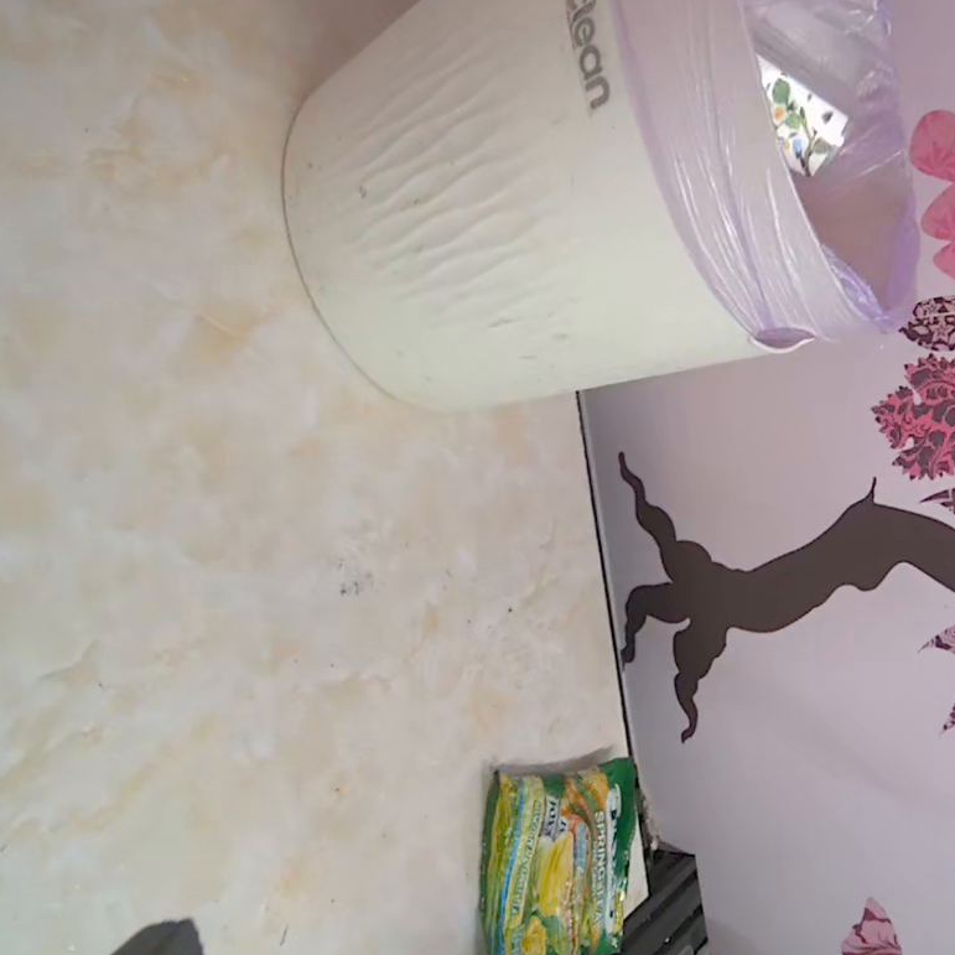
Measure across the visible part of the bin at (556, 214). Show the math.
Physical size ≈ 37.0 cm
Edge pixels: (286, 153), (888, 38)
Size in the image = √((888 - 286)² + (153 - 38)²) = 613 px
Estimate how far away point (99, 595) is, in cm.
38.0
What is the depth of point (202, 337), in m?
0.439
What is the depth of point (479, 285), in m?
0.429
